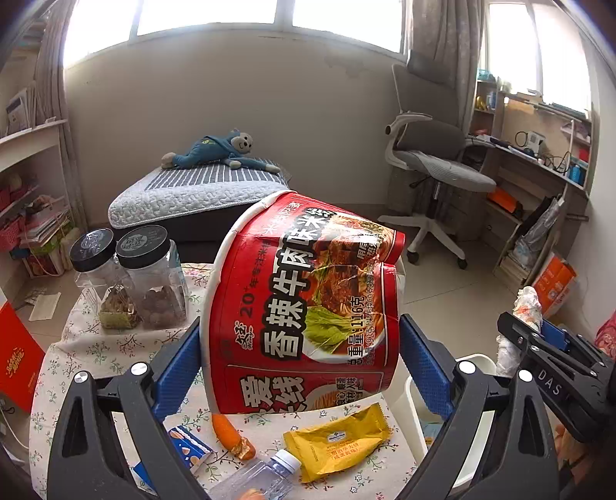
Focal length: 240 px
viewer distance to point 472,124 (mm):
1222
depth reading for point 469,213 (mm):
1230
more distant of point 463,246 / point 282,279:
point 463,246
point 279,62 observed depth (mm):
852
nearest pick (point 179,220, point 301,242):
point 301,242
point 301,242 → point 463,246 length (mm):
1552
